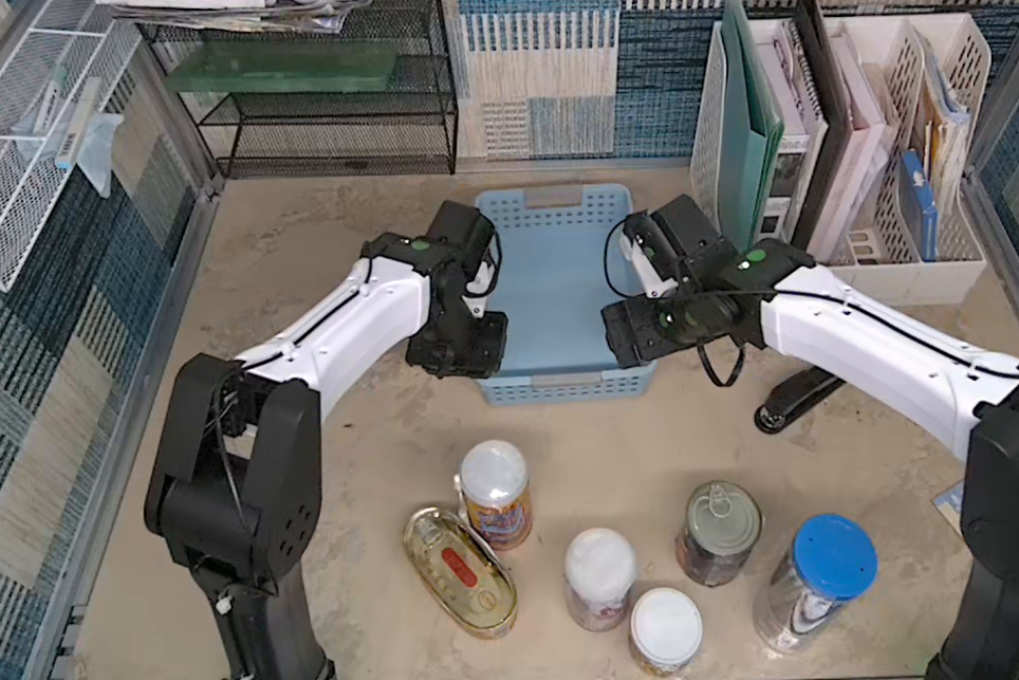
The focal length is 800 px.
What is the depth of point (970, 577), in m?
0.574
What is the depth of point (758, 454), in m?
0.938
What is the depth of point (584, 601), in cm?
74.8
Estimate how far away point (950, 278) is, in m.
1.023
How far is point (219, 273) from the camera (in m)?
1.118
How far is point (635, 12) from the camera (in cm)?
107.6
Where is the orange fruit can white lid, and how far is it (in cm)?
(667, 623), 75.9 cm
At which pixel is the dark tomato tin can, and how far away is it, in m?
(723, 524), 0.784 m
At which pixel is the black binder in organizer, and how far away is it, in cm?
(813, 24), 93.9 cm
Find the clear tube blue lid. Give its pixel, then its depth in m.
(831, 559), 0.662 m
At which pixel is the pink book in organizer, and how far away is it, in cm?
(853, 203), 99.3 cm
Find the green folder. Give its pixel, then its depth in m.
(751, 131), 0.831 m
